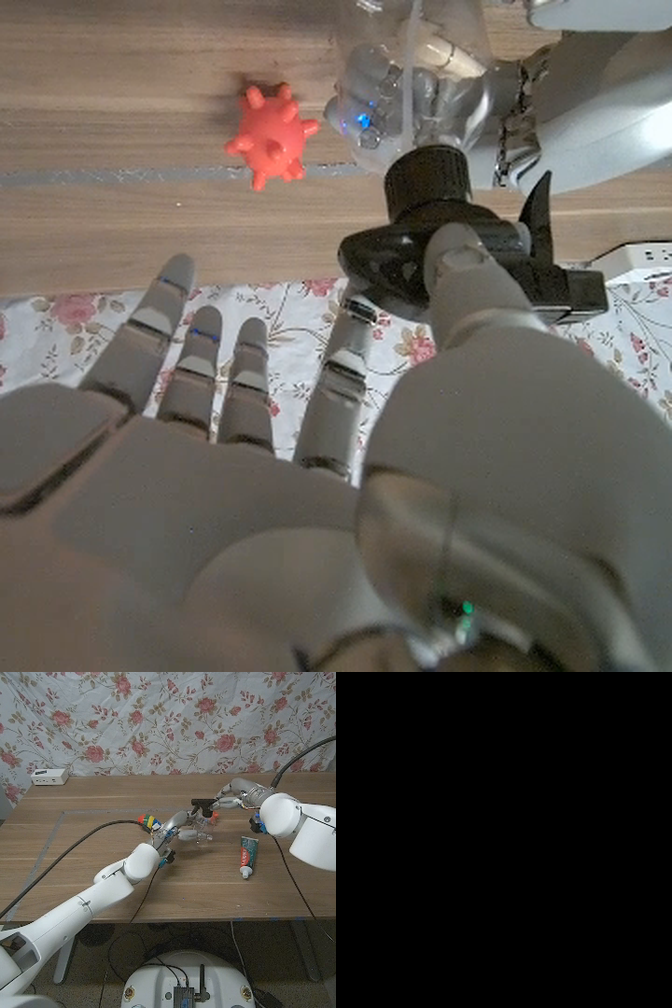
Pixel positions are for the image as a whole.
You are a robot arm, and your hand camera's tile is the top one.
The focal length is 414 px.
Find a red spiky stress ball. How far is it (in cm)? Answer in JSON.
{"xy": [270, 131], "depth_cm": 29.0}
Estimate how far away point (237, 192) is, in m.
0.424
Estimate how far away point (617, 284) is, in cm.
76.2
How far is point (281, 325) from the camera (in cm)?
66.0
